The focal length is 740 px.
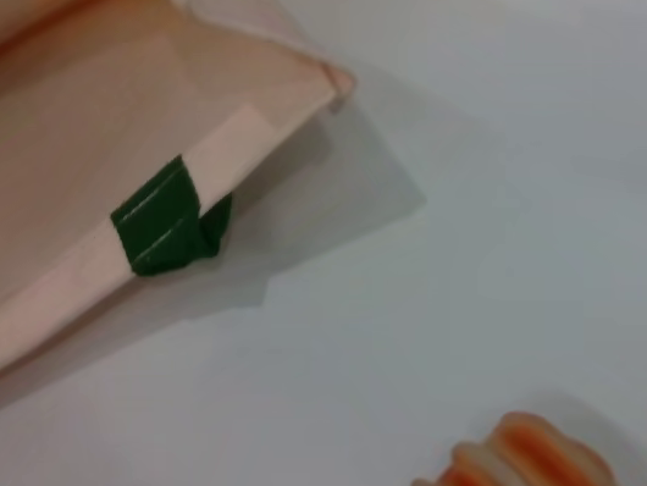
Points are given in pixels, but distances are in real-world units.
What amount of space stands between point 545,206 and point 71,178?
208mm

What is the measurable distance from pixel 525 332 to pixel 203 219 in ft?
0.398

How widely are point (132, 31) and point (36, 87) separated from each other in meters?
0.056

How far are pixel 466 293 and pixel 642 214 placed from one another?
0.069 meters

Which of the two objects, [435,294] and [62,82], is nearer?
[435,294]

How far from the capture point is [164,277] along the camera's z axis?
30.6cm

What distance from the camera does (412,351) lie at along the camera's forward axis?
25.8 centimetres

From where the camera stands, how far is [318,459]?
245 millimetres

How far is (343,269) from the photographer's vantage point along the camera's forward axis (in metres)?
0.284

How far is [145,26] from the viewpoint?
381 millimetres

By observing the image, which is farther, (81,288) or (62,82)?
(62,82)

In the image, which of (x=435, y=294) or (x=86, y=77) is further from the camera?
(x=86, y=77)

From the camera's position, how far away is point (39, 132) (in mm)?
366

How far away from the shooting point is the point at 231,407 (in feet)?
0.870

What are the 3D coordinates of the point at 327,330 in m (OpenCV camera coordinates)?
(0.002, 0.032, 0.272)

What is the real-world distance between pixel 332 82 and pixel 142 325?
123mm

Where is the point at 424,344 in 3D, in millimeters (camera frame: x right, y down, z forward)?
(35, 36, 258)

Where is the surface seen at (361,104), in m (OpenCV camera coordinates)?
(0.017, -0.062, 0.331)

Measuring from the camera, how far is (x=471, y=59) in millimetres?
327

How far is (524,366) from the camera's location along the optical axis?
0.243m

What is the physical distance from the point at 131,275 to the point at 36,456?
0.074m
